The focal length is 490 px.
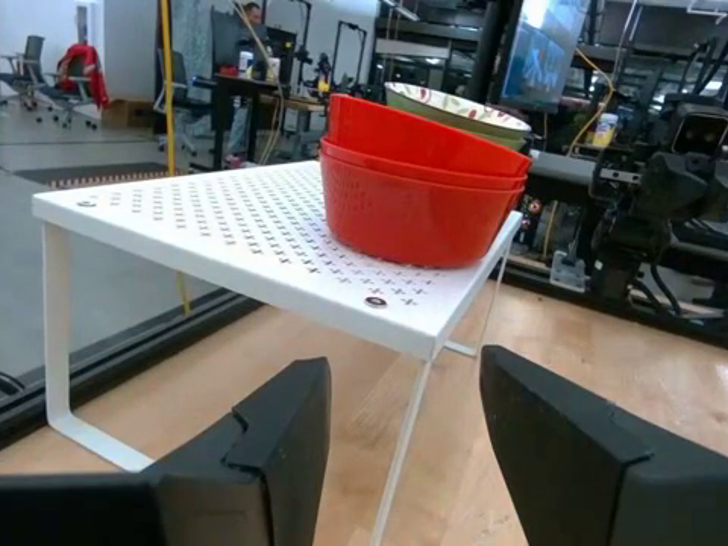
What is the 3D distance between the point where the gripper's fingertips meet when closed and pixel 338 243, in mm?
175

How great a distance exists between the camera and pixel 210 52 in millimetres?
3510

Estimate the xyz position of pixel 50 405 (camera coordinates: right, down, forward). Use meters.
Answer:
(-0.201, 0.085, 0.308)

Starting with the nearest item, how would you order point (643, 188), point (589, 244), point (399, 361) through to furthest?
point (399, 361) → point (643, 188) → point (589, 244)

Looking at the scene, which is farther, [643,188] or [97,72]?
[97,72]

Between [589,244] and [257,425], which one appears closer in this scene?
[257,425]

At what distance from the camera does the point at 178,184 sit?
0.341 metres

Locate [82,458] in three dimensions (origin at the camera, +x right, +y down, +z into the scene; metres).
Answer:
(-0.172, 0.114, 0.294)

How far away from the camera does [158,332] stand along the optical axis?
16.63 inches

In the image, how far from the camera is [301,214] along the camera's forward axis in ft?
1.051

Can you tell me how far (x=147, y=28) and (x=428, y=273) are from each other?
149.06 inches

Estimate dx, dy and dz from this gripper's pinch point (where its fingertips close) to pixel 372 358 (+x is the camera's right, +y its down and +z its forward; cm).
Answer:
(-0.1, 6.2, 35.9)

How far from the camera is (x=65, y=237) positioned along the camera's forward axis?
266 millimetres

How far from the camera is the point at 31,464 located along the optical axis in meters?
0.283

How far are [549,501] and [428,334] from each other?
11.6 centimetres

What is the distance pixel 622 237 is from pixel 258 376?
53.1 centimetres

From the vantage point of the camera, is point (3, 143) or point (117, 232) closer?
point (117, 232)

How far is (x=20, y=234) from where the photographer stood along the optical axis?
6.758ft

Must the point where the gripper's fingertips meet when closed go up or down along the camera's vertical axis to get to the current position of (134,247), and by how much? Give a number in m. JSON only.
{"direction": "up", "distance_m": 0.033}

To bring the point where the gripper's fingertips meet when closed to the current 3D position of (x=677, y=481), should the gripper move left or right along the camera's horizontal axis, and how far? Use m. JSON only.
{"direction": "right", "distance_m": 0.024}

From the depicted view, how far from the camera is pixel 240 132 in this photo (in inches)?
140.86

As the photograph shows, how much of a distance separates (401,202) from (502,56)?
35.51 inches

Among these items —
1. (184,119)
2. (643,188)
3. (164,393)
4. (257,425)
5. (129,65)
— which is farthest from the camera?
(184,119)

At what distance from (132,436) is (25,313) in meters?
1.509

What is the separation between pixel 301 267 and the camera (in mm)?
232

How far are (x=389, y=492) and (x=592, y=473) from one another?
0.205 meters

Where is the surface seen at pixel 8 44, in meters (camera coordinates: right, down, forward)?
(-2.390, -1.534, 3.237)
